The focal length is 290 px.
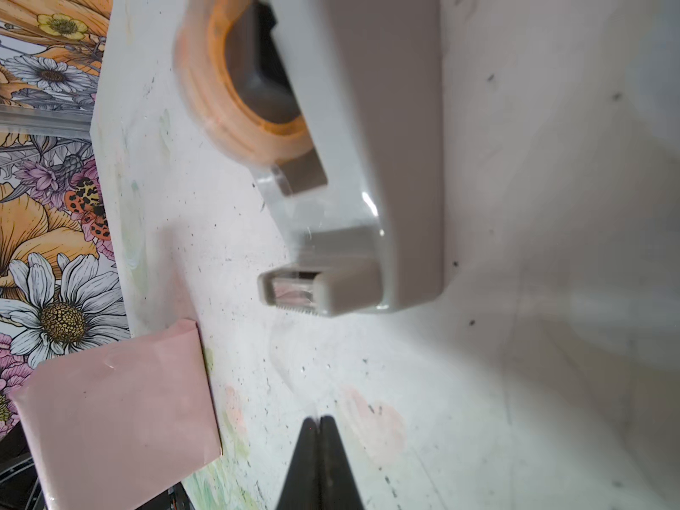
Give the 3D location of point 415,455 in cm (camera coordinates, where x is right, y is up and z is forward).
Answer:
(3.0, -7.7, 11.5)

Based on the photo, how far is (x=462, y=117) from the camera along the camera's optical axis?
0.09 m

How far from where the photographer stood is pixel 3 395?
58.0 cm

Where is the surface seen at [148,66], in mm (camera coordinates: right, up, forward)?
(-190, 174, 277)

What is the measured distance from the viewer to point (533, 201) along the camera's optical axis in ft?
0.26

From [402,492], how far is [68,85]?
834 mm

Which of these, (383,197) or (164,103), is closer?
(383,197)

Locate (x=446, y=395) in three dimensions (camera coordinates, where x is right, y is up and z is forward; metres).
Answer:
(0.037, -0.047, 0.102)

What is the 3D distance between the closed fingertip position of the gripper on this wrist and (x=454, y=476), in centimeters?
5.5

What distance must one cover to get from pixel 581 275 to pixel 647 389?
0.087 ft

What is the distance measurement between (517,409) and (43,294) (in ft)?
3.12

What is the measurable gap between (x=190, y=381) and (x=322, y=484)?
0.878 feet

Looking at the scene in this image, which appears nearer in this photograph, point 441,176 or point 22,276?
point 441,176

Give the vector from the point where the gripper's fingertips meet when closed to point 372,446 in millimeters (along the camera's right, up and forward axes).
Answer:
(23, -29, 41)

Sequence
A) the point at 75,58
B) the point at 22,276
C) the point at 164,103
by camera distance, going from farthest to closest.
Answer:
1. the point at 22,276
2. the point at 75,58
3. the point at 164,103

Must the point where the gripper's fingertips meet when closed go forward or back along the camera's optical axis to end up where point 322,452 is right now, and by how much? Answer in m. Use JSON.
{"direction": "back", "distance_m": 0.018}

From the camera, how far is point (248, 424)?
0.763ft

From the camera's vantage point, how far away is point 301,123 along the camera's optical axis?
0.08 m

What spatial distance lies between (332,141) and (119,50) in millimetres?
442

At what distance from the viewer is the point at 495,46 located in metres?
0.08

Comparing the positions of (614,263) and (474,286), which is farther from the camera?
(474,286)

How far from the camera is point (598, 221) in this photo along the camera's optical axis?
0.230 ft

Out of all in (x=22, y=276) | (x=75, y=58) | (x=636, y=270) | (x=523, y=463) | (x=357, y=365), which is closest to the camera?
(x=636, y=270)

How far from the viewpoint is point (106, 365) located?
0.755ft

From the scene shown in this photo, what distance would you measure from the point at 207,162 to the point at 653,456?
0.25 m

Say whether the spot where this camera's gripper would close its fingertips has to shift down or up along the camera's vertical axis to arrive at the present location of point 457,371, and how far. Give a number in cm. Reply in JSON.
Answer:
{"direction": "up", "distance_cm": 1.8}

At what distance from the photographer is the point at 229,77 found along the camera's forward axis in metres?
0.07
